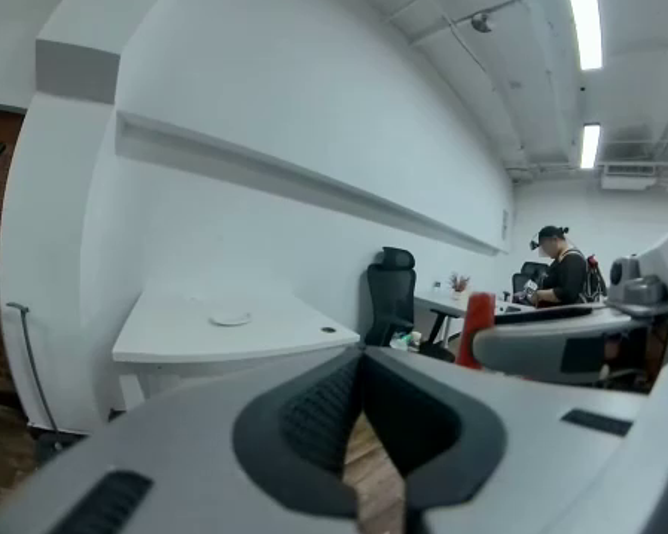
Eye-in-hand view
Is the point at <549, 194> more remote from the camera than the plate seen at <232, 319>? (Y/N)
Y
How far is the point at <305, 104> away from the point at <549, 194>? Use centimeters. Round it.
488 cm
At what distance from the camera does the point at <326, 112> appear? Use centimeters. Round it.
111 cm
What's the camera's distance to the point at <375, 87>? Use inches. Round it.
50 in
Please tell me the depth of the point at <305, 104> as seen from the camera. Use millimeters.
1032 mm
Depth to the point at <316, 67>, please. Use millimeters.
1005 mm
